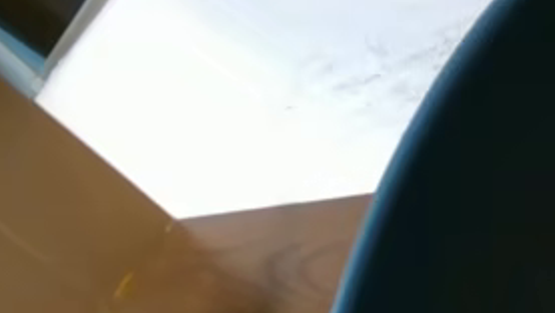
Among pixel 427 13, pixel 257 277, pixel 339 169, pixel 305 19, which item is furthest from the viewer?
pixel 257 277

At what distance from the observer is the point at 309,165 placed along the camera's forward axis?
79.5cm

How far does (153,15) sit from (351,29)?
0.276m

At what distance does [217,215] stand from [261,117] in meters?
0.406

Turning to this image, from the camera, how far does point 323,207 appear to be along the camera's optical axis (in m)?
0.825

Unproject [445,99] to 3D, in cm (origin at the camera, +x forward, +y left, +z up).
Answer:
(9.0, -2.3, 0.8)

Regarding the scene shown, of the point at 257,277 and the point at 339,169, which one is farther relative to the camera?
the point at 257,277

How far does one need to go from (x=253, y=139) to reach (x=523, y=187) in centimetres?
73.2

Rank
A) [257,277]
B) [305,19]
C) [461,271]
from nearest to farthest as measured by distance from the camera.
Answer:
[461,271] < [305,19] < [257,277]

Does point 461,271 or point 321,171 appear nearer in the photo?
point 461,271

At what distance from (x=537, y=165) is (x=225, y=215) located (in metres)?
1.014

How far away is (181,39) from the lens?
73.9 cm

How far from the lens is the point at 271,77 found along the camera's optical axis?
0.688 metres

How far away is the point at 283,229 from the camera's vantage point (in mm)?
873

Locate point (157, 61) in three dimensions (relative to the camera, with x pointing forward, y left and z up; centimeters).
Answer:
(81.9, 14.7, 11.6)

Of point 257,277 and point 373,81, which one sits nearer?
point 373,81

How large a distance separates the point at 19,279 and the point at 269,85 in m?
0.722

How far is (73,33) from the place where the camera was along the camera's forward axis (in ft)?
3.136

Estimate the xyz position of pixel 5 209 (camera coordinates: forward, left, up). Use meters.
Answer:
(1.187, 0.494, -0.098)

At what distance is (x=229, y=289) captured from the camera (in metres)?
0.865

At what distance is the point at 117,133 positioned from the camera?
1.130 meters

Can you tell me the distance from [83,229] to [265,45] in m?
0.736

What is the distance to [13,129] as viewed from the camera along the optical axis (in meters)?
1.216
